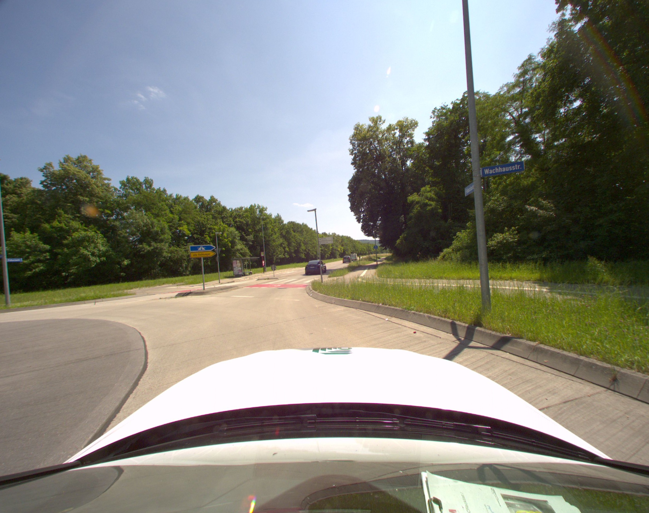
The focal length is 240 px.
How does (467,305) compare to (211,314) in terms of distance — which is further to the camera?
(211,314)

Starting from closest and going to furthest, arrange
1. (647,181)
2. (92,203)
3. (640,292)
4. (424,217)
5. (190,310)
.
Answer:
(640,292) → (190,310) → (647,181) → (424,217) → (92,203)

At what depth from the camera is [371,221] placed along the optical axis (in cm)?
3546

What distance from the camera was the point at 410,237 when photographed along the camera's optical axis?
2719cm

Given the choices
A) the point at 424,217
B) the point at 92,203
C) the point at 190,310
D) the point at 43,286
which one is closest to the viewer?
the point at 190,310

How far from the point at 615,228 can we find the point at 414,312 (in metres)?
12.0

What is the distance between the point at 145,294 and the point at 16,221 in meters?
34.2

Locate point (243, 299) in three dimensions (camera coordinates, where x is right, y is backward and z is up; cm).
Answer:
(-384, -1088, -197)

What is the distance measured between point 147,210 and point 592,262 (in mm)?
49179

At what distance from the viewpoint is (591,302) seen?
4464 mm

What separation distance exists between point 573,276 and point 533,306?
6.33 metres

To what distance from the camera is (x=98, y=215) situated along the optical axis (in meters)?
34.0

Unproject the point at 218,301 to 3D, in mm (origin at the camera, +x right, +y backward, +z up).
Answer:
(-4740, -10429, -1989)

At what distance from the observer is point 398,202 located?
116 feet

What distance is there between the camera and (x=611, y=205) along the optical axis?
10686 millimetres

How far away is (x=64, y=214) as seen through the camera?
3139 centimetres

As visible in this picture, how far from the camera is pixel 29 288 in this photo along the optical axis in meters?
29.5

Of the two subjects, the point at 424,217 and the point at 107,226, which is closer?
the point at 424,217

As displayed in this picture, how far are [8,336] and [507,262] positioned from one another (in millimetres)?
19786

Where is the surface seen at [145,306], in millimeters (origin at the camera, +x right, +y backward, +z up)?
(-7962, -10559, -2189)

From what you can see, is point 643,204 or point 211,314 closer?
point 211,314

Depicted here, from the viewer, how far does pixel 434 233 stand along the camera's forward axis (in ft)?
88.5

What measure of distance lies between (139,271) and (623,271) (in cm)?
4443
